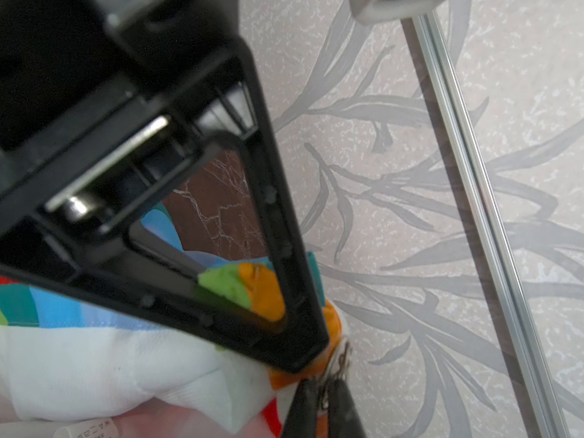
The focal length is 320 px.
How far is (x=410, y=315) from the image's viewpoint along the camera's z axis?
524 millimetres

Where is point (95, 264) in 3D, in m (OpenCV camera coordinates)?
(-0.043, 0.009, 0.076)

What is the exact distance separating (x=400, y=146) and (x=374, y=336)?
0.31 metres

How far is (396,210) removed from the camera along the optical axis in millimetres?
516

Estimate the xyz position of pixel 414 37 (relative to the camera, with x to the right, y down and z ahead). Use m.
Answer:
(0.184, -0.255, 0.465)

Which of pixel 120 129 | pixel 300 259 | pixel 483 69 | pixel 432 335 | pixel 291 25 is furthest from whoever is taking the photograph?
pixel 291 25

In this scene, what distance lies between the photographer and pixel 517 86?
0.40 meters

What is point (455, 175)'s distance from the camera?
0.46 m

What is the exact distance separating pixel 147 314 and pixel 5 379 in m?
0.15

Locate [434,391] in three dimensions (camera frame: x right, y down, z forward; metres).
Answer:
(0.232, 0.259, 0.516)

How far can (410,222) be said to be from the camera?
1.656 ft

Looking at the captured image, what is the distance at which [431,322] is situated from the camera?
0.51m

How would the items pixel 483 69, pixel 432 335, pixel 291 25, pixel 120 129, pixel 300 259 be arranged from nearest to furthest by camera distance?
pixel 120 129
pixel 300 259
pixel 483 69
pixel 432 335
pixel 291 25

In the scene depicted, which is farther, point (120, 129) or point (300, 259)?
point (300, 259)

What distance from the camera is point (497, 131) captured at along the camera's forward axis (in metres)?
0.42

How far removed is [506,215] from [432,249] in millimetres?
112

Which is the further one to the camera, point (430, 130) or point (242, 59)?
point (430, 130)

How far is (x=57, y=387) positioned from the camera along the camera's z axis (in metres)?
0.16

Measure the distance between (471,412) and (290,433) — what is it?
547 millimetres

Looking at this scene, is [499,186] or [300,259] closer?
[300,259]

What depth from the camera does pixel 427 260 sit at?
1.630 ft

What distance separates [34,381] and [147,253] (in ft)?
0.40
